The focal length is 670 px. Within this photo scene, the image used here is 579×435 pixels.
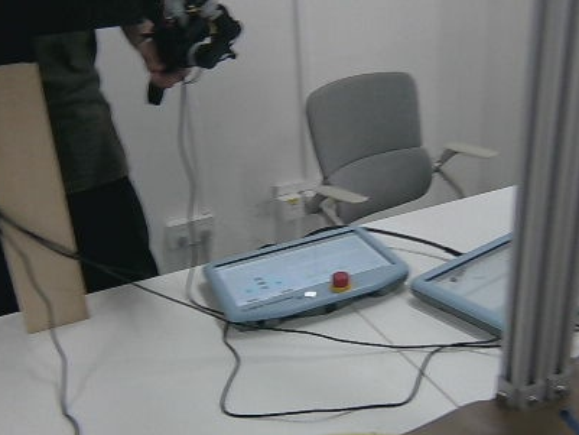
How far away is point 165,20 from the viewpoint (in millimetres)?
920

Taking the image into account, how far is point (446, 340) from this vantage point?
0.80m

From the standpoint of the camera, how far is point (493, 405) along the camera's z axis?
601mm

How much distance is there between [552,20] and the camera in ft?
1.53

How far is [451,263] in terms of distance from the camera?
93.7 centimetres

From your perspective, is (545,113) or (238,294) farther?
(238,294)

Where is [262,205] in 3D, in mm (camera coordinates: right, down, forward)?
(-90, -38, 2236)

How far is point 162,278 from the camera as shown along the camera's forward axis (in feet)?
3.31

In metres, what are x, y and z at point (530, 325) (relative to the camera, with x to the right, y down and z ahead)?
(0.208, 0.093, 0.563)

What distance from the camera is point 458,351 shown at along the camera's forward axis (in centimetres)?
76.4

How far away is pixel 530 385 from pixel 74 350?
57.2 centimetres

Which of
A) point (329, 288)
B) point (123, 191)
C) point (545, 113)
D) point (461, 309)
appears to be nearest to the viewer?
point (545, 113)

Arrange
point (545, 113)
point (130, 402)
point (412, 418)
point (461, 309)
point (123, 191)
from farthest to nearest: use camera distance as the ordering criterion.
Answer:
1. point (123, 191)
2. point (461, 309)
3. point (130, 402)
4. point (412, 418)
5. point (545, 113)

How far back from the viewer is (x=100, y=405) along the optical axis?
770 millimetres

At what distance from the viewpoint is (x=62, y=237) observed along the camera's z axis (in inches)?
36.10

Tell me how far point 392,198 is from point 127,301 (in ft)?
3.29

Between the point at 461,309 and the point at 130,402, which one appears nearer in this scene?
the point at 130,402

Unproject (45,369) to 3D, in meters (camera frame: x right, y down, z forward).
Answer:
(-0.305, 0.190, 0.849)

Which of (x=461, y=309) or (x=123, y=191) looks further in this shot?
(x=123, y=191)

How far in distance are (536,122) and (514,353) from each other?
208 millimetres

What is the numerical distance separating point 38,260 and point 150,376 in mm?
237

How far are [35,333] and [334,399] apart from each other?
443 mm

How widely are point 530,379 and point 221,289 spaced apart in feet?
1.50
